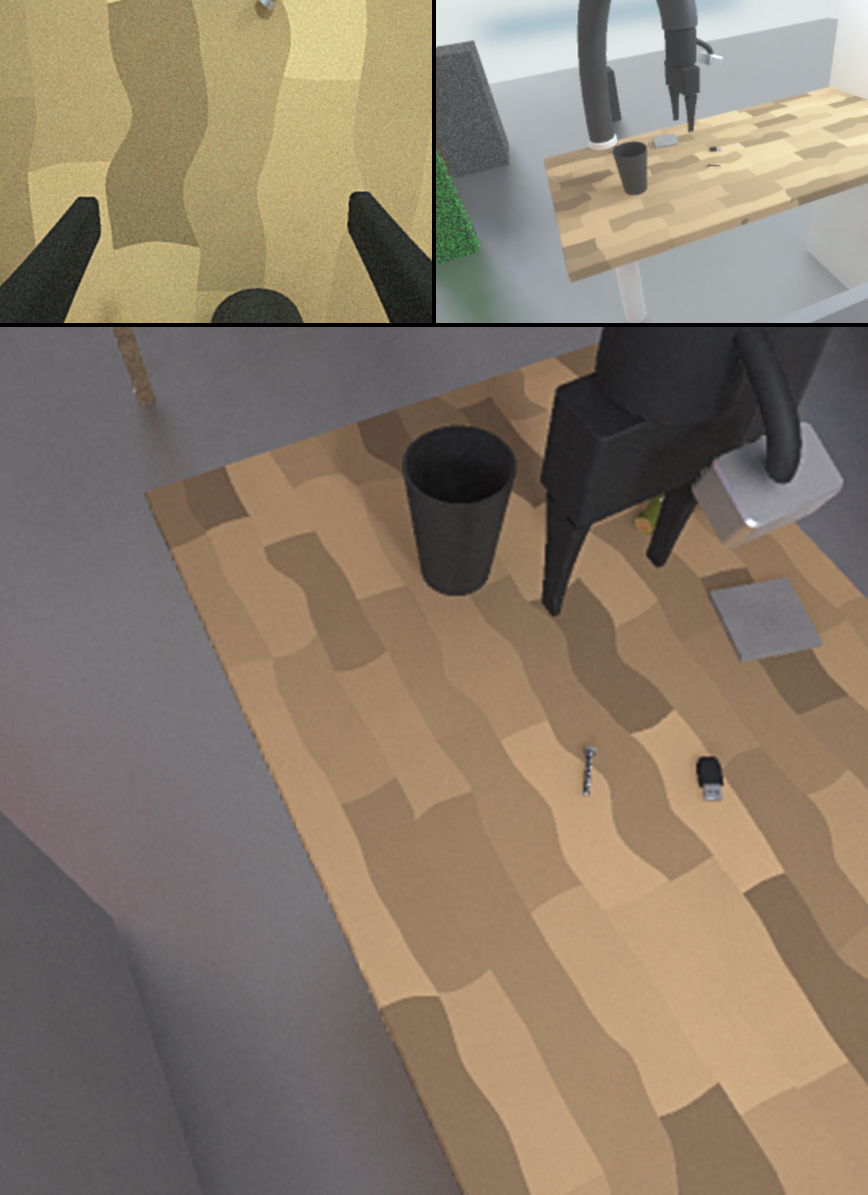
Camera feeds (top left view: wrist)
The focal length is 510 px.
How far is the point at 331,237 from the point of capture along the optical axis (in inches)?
11.95

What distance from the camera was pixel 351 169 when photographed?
286 millimetres

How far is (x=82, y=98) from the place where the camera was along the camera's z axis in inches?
10.67

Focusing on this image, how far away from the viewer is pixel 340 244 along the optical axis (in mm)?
305

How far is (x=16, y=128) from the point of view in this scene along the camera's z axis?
10.95 inches

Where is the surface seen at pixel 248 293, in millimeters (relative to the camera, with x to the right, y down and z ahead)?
(20, 80, 313)

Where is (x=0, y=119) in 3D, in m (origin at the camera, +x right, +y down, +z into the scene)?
(-0.116, -0.023, 0.276)

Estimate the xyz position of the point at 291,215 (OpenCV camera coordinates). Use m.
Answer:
(0.044, 0.032, 0.298)

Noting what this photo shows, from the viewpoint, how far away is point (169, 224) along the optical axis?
0.30 meters

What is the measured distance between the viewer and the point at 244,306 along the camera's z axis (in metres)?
0.30

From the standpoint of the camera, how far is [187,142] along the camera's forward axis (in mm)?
280

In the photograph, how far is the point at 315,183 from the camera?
28.9 cm
